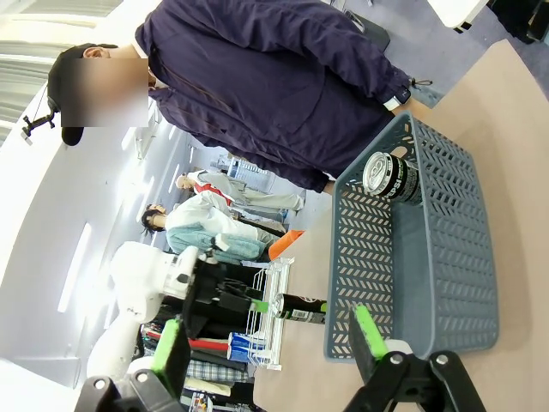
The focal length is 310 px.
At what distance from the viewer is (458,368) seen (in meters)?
0.078

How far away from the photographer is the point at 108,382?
8.1 cm

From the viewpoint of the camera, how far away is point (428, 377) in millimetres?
83

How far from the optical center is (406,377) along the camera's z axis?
85 mm

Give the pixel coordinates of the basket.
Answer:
[359,249]
